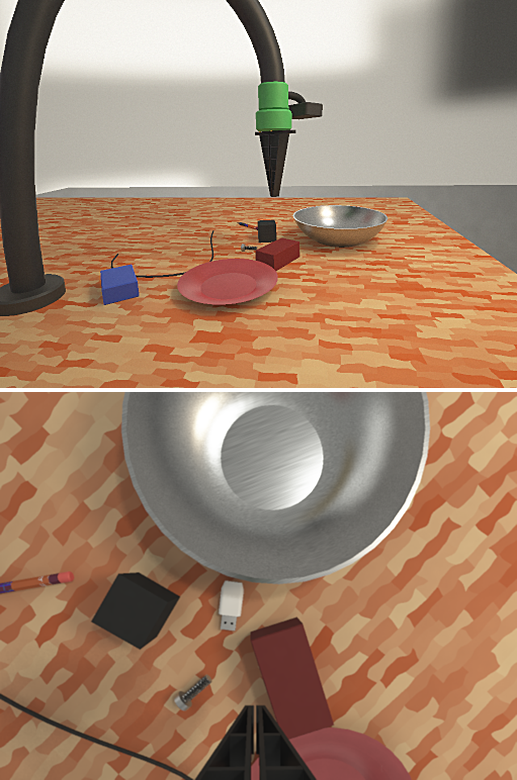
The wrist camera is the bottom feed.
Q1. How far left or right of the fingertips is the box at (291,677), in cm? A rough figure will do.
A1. About 3 cm right, I think.

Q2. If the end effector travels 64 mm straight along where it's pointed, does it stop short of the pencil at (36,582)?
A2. Yes

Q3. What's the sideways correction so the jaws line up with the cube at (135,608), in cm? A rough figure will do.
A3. 8 cm left or so.

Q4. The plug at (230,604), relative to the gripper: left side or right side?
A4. I'm going with left.

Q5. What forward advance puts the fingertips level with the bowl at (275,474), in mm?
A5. Estimated 108 mm.

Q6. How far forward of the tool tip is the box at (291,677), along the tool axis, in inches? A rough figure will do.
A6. It's 3 in.

